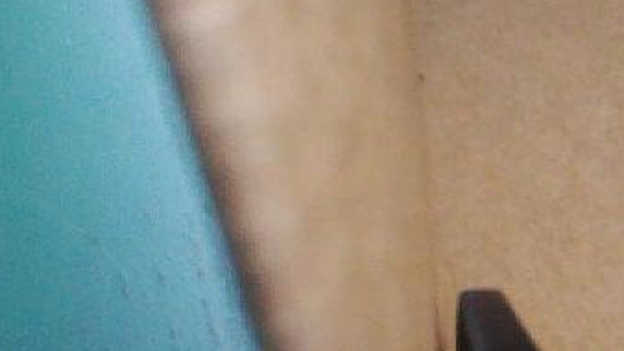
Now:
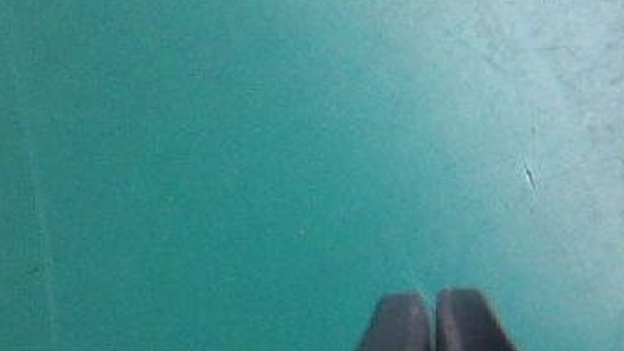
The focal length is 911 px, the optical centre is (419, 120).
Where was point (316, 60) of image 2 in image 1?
out of view
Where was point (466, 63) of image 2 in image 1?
out of view
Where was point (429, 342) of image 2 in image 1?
on the gripper
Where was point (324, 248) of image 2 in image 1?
out of view
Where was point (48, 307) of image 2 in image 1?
out of view
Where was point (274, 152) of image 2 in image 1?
out of view
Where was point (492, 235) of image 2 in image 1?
out of view
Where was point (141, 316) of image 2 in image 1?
out of view
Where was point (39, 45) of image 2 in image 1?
out of view
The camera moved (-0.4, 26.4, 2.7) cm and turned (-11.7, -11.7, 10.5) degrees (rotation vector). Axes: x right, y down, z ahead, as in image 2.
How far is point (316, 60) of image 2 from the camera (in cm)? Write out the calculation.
Match in image 1: out of view, so can't triangulate
Depth by eye ≈ 34.5 cm
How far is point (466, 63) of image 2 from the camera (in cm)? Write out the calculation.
Match in image 1: out of view, so can't triangulate
Depth by eye ≈ 33.1 cm
